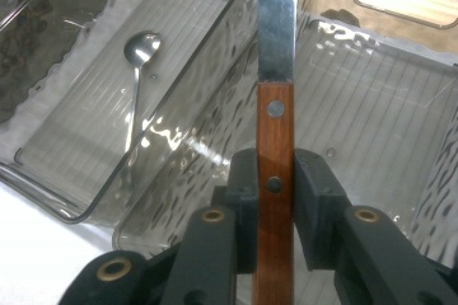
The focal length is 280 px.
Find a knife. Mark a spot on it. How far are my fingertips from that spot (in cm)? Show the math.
Where the fingertips would meet: at (272, 168), depth ≈ 11.2 cm
Knife: at (275, 136), depth ≈ 8.2 cm
Ahead = object depth − fingertip depth = 8.2 − 11.2 = -3.0 cm
Right of the fingertips ≈ -0.1 cm
Down from the fingertips ≈ -1.1 cm
Distance = √(ahead² + right² + down²) = √((-3.0)² + (-0.1)² + (-1.1)²) = 3.2 cm
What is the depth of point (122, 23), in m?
0.297
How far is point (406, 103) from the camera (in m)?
0.235
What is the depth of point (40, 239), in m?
0.221
